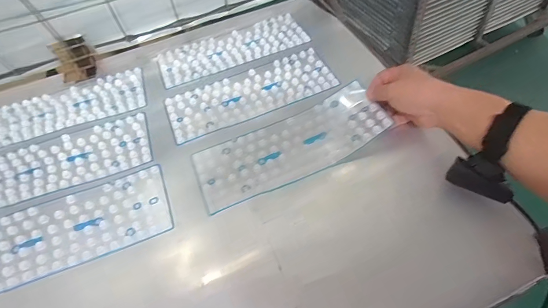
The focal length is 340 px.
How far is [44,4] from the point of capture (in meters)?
0.525

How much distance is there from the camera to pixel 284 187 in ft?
1.507

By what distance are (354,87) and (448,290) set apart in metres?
0.297

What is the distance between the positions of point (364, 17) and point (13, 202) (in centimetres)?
157.2

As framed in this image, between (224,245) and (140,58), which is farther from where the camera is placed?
(140,58)

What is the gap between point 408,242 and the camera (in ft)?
1.270

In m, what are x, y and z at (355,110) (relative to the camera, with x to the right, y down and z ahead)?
(0.120, -0.063, 0.493)

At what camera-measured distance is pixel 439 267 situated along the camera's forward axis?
0.368 meters

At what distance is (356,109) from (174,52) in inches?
14.52

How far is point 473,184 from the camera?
39.3 centimetres

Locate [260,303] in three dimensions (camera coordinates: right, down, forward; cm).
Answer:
(-1.4, 16.3, 37.9)

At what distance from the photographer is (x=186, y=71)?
61.3cm

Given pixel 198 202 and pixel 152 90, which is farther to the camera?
pixel 152 90

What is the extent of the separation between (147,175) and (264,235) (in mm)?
195

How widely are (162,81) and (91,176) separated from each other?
200mm

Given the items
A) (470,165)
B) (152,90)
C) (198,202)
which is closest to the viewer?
(470,165)

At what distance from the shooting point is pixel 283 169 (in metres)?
0.476

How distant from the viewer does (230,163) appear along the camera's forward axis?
0.491 meters

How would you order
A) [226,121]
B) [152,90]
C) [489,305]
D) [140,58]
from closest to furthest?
[489,305], [226,121], [152,90], [140,58]

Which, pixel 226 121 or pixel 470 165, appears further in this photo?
pixel 226 121

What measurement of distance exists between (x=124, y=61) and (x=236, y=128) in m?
0.295

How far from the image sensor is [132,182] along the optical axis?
1.613 ft

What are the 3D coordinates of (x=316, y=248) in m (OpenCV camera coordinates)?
(0.049, 0.109, 0.397)
